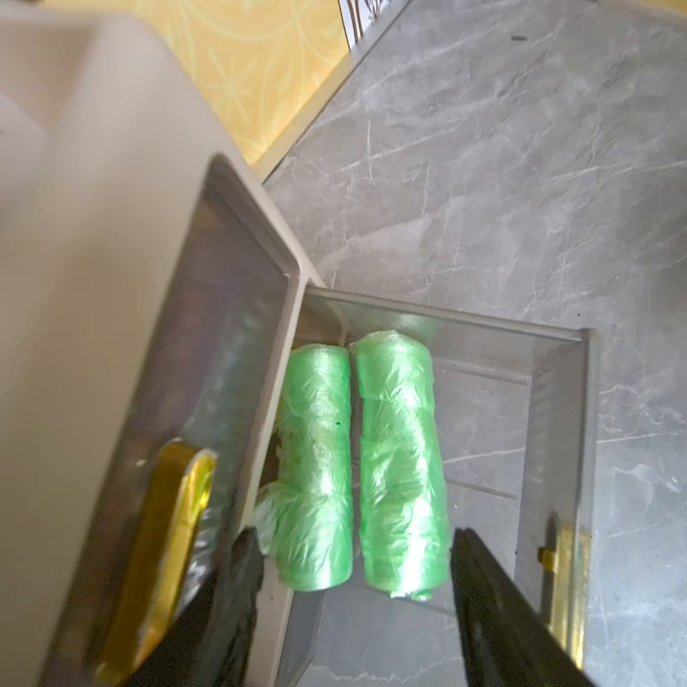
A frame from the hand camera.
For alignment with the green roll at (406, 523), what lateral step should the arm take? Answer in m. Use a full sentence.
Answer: The off-center distance of the green roll at (406, 523) from the gripper centerline is 0.023 m right.
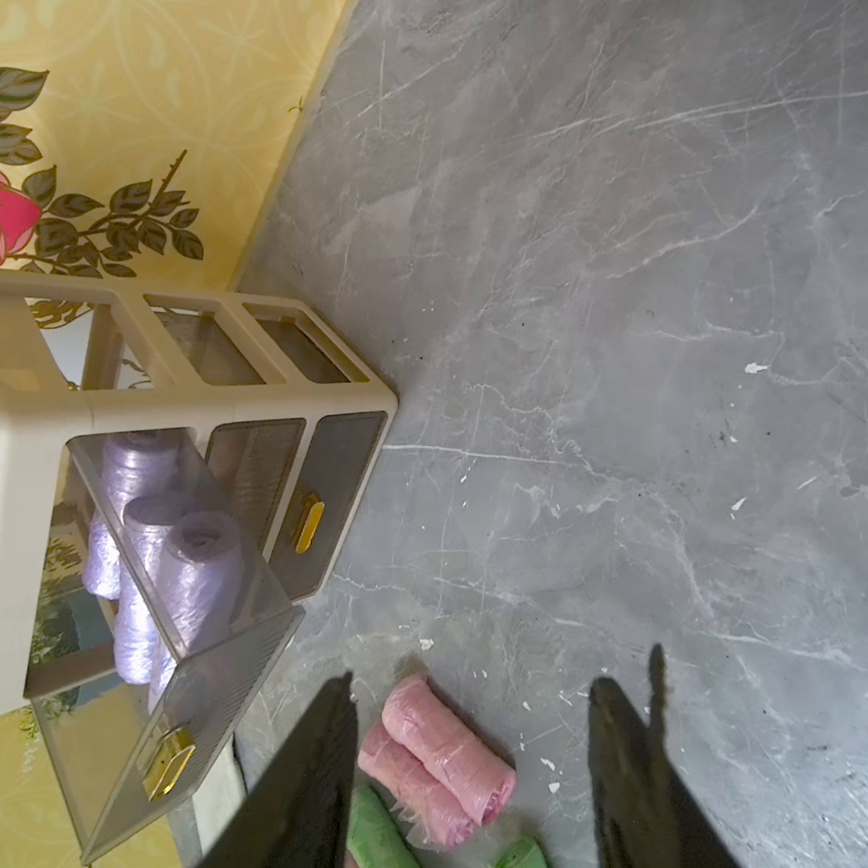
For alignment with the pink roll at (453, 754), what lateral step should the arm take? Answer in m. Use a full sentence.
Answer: The off-center distance of the pink roll at (453, 754) from the gripper centerline is 0.005 m left.
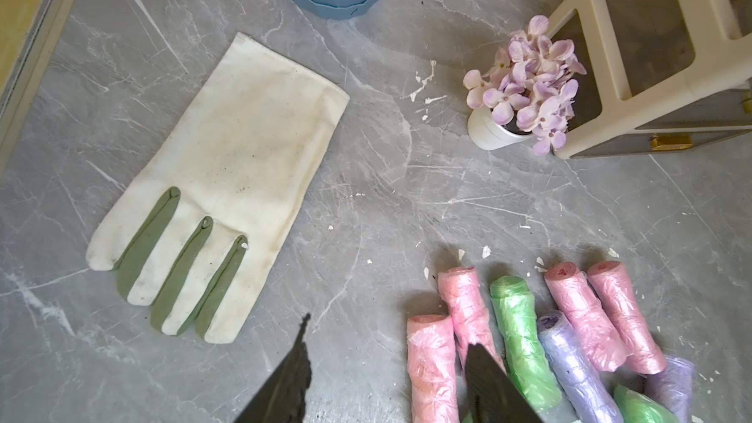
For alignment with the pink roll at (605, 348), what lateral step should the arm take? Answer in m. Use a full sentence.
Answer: The off-center distance of the pink roll at (605, 348) from the gripper centerline is 0.218 m right.
